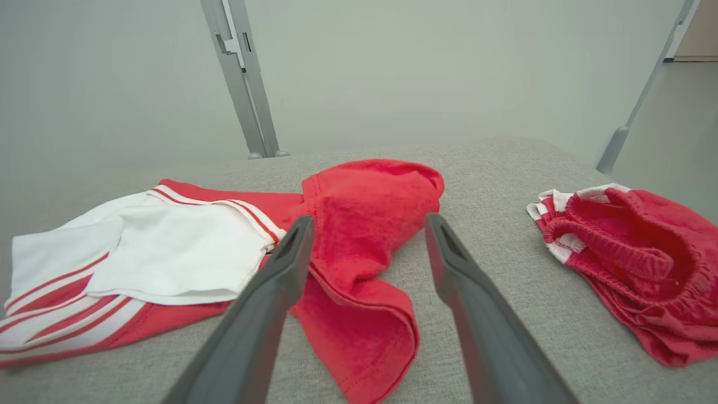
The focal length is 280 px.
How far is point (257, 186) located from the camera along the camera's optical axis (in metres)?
0.326

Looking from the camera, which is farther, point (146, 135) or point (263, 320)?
point (146, 135)

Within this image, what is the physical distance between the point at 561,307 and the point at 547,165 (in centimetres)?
23.0

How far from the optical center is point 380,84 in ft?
2.061

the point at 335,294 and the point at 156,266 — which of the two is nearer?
the point at 335,294

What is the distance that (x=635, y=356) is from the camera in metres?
0.164

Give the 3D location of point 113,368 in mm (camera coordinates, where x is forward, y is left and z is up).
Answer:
(167, 156, -107)

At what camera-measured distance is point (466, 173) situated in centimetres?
33.7

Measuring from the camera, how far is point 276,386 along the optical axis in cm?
16.0

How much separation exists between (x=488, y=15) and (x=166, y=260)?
2.298 ft

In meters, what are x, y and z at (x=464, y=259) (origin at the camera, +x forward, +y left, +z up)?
(0.084, -0.033, -0.018)

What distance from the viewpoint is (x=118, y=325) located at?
0.176m

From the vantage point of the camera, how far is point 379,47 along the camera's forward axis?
1.918 ft

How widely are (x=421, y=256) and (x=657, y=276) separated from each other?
15.5cm

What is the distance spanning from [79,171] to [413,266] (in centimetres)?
88.7

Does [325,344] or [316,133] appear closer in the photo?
[325,344]

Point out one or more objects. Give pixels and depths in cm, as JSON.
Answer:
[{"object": "smaller bunched red-and-white cloth", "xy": [622, 270], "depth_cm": 18.9}, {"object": "garment", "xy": [185, 252], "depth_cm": 21.7}]

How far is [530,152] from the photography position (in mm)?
391
